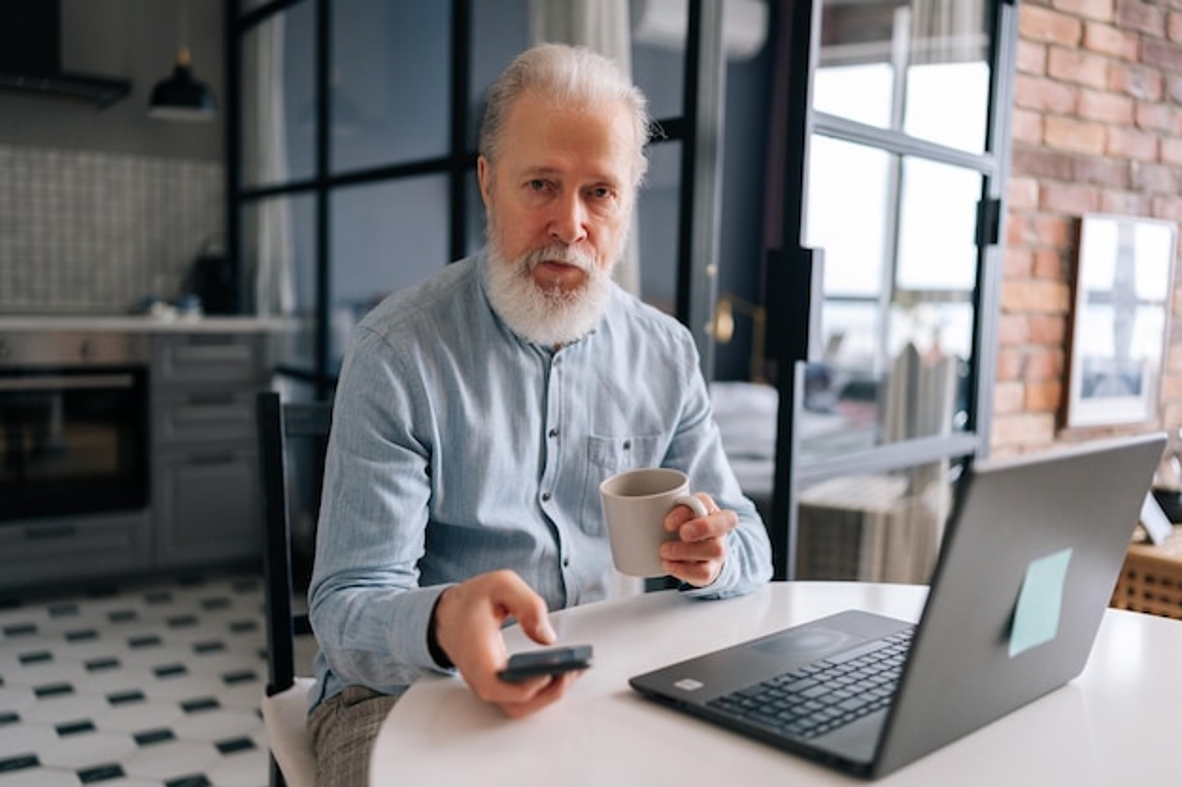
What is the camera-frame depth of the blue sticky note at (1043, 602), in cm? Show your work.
Edges: (1070, 548), (1009, 656)
Physical size parallel to the image plane ~ 10.2 cm
Size in the image = sqrt((1070 - 1009)**2 + (656 - 548)**2) = 124 px
Focal length ~ 1070 px
Depth = focal length * physical size / size in the image = 1070 * 10.2 / 124 = 88.0 cm
